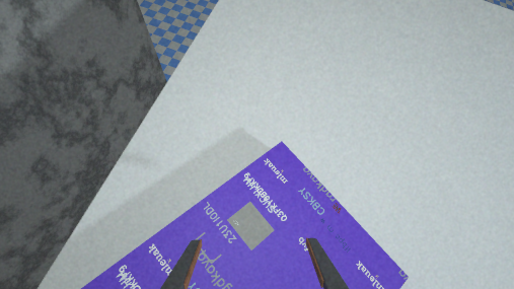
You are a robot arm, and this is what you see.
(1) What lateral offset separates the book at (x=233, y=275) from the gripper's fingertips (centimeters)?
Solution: Left 1.7 cm.
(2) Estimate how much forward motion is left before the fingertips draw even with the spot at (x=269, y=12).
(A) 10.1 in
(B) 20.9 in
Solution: A
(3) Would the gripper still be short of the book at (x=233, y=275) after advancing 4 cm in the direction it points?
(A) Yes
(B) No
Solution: B
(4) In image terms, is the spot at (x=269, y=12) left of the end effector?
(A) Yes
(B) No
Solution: B
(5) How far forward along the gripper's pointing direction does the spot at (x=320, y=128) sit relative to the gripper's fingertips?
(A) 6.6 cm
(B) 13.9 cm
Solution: B
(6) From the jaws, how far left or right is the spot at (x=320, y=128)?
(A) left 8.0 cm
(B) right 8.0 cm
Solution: B
